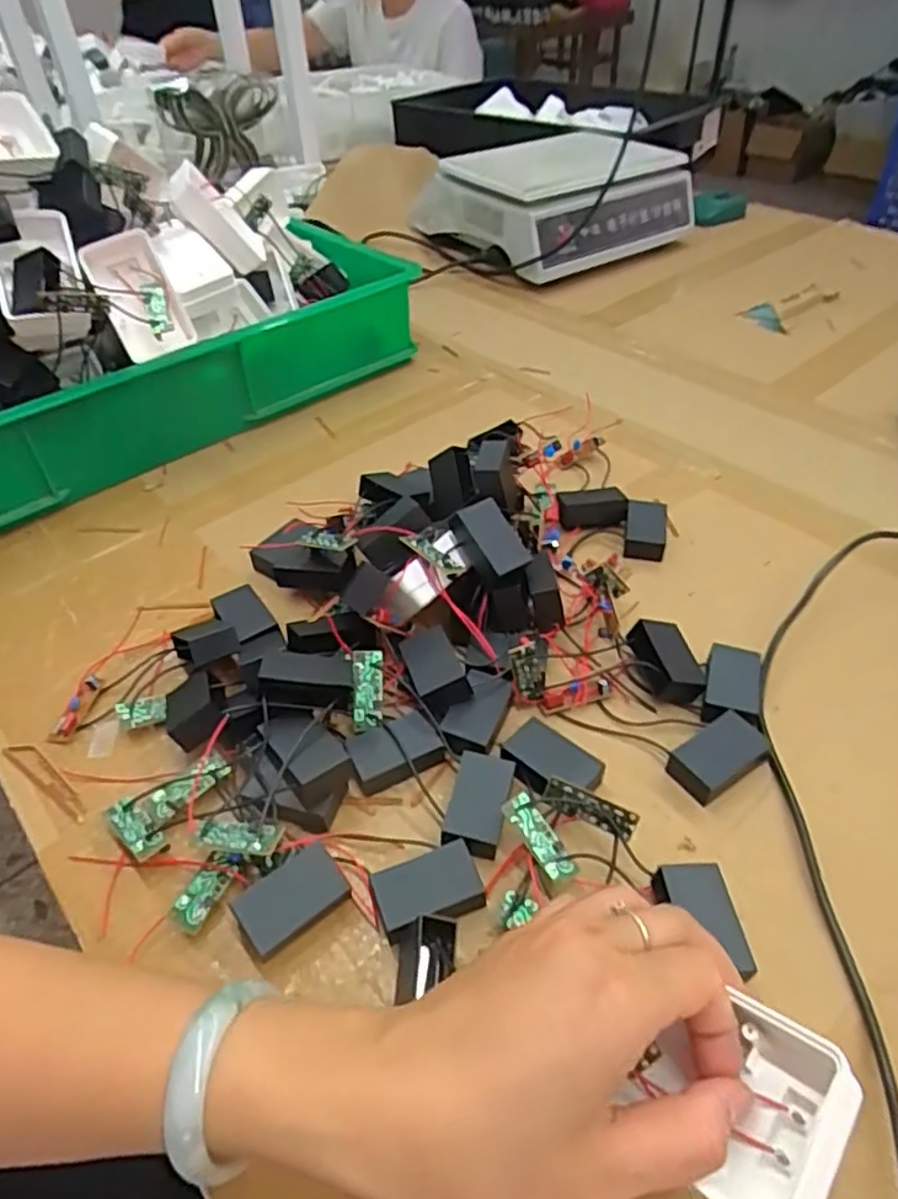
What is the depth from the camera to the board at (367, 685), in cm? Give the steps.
Opposite edges: (367, 650), (369, 728)
True size across the view ≈ 4.4 cm
Apparent size = √((369 − 367)² + (728 − 650)²) = 78 px
Focal length ≈ 710 px
Depth = focal length × true size / apparent size = 710 × 4.4 / 78 = 40.1 cm
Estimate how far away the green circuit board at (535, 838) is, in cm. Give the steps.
Opposite edges: (512, 797), (567, 882)
True size across the view ≈ 4.8 cm
Apparent size = √((567 − 512)² + (882 − 797)²) = 101 px
Depth = focal length × true size / apparent size = 710 × 4.8 / 101 = 33.7 cm
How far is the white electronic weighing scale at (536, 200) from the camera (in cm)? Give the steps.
Opposite edges: (413, 228), (691, 173)
True size across the view ≈ 38.4 cm
Apparent size = √((691 − 413)² + (228 − 173)²) = 283 px
Depth = focal length × true size / apparent size = 710 × 38.4 / 283 = 96.3 cm
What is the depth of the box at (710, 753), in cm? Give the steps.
Opposite edges: (680, 786), (756, 727)
True size across the view ≈ 5.2 cm
Apparent size = √((756 − 680)² + (786 − 727)²) = 96 px
Depth = focal length × true size / apparent size = 710 × 5.2 / 96 = 38.5 cm
